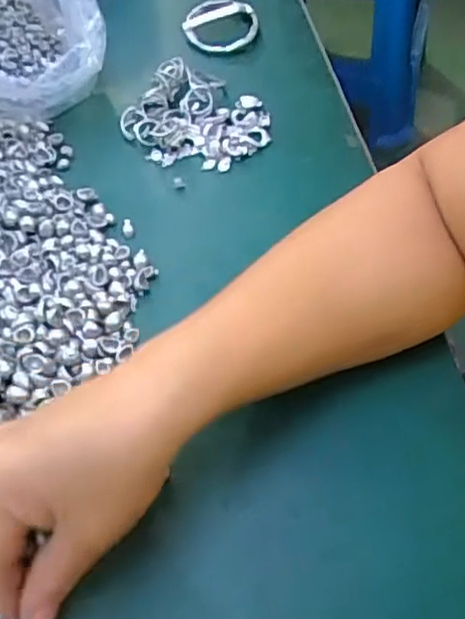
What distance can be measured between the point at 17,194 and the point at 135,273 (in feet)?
0.33

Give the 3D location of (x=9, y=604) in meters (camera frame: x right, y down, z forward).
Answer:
(-0.092, 0.122, 0.281)

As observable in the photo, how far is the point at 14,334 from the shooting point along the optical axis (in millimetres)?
372

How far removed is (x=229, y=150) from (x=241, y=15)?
0.14 metres

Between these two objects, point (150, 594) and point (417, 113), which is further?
point (417, 113)

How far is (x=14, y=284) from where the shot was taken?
40.2cm

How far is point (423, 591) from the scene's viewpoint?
0.981 ft

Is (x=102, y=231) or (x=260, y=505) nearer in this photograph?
(x=260, y=505)

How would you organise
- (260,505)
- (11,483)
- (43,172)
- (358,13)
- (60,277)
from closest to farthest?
(11,483) < (260,505) < (60,277) < (43,172) < (358,13)

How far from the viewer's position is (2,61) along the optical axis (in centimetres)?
48.4

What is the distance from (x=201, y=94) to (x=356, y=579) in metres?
0.34

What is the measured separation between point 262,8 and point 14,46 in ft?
0.63

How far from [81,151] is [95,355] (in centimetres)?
17.1

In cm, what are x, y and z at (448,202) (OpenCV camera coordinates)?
(10.5, -5.3, 31.6)

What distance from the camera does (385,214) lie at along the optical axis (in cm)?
32.4

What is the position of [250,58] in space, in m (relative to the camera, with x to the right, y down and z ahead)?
(0.014, -0.194, 0.509)

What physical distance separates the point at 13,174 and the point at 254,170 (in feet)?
0.53

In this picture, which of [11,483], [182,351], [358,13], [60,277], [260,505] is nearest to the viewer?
[11,483]

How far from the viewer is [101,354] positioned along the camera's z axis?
376 mm

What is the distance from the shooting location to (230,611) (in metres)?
0.31

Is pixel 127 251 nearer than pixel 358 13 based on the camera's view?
Yes

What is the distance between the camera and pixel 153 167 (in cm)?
46.4

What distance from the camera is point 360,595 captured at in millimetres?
303
